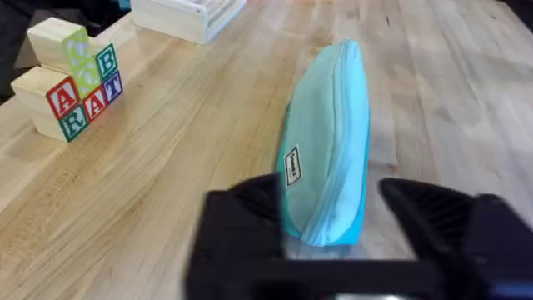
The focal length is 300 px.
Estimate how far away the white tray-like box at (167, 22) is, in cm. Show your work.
Actual size: about 13.7 cm
Endpoints: (134, 22), (227, 22)
Size in pixels = 227 - 134 = 93 px
Depth = focal length * actual size / size in pixels = 300 * 13.7 / 93 = 44.2 cm
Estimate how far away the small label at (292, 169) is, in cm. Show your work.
Actual size: about 2.6 cm
Endpoints: (291, 150), (294, 182)
Size in pixels = sqrt((294 - 291)^2 + (182 - 150)^2) = 32 px
Depth = focal length * actual size / size in pixels = 300 * 2.6 / 32 = 24.4 cm
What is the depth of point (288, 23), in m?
0.523
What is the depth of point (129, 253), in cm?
22.5
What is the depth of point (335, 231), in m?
0.215
